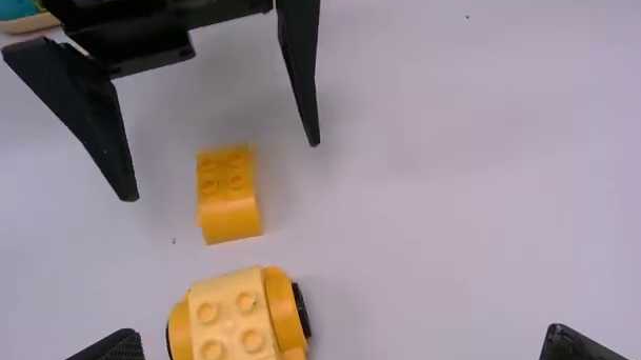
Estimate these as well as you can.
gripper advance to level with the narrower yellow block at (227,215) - 5 in
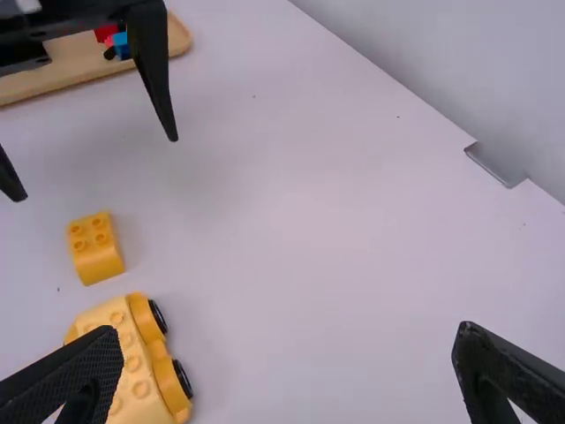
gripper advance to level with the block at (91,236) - 7 in
